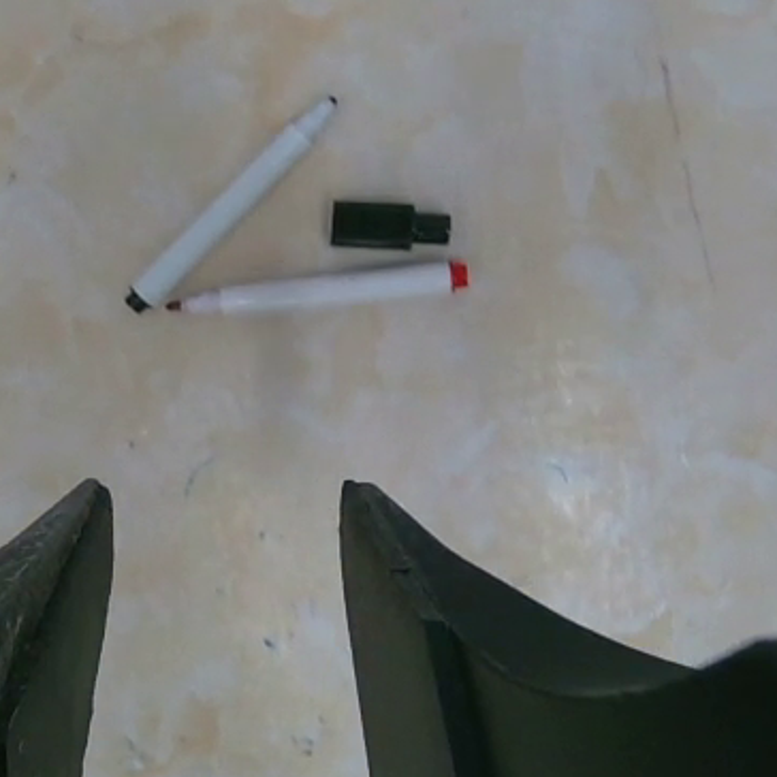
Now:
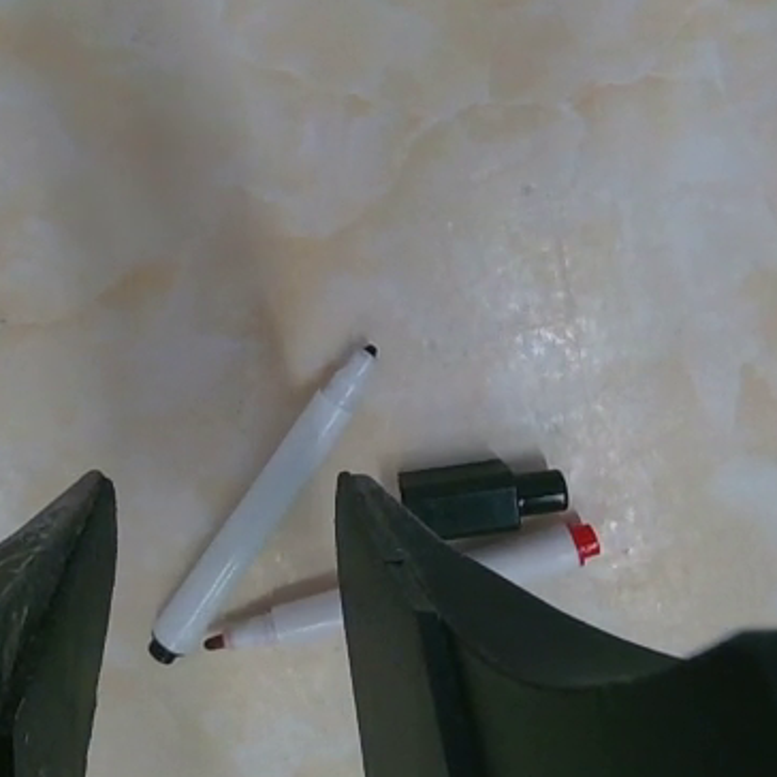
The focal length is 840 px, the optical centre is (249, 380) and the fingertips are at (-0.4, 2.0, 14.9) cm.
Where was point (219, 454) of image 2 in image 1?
[208, 162]
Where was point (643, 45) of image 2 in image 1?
out of view
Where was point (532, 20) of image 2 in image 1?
out of view
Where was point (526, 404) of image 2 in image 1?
[437, 165]
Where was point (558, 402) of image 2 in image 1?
[459, 168]
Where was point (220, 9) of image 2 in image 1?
out of view
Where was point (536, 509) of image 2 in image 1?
[427, 240]
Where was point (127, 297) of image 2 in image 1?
[171, 35]
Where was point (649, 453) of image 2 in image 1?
[519, 220]
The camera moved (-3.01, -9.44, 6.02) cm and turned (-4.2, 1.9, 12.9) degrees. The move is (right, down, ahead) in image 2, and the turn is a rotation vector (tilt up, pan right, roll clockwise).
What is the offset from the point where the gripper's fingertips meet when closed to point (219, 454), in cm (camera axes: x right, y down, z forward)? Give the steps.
Match in image 1: (208, 162)
Lens distortion: small
Corrected for the turn = (208, 162) rotated by (4.2, -1.9, -12.9) degrees = (123, 113)
Parallax in y = 113 - 454 = -341 px
Pixels from centre = 113 - 380 = -267 px
Depth = (focal length * move down - pixels from centre * move ahead) / parallax = (840 * (-9.44) - (-267) * 6.02) / (-341) = (-7929.6 - (-1607.34)) / (-341) = -6322.26 / (-341) = 18.5 cm
Right of the camera = (x - centre x) * depth / focal length = (219 - 249) * 18.5 / 840 = -0.7 cm
Down from the camera = (y - centre y) * depth / focal length = (454 - 380) * 18.5 / 840 = 1.6 cm
From the fingertips = (right, down, depth) - fingertips = (-0.7, 1.6, 18.5) - (-0.4, 2.0, 14.9) = (-0.3, -0.4, 3.6) cm
Would the fingertips close on that exact spot? no
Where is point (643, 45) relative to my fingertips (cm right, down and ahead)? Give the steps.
Match in image 1: out of view, so can't triangulate
Depth by eye: about 16.4 cm
Right of the camera = (x - centre x) * depth / focal length = (643 - 249) * 16.4 / 840 = 7.7 cm
Down from the camera = (y - centre y) * depth / focal length = (45 - 380) * 16.4 / 840 = -6.5 cm
From the fingertips = (right, down, depth) - fingertips = (7.7, -6.5, 16.4) - (-0.4, 2.0, 14.9) = (8.1, -8.5, 1.5) cm
Would the fingertips close on that exact spot? no
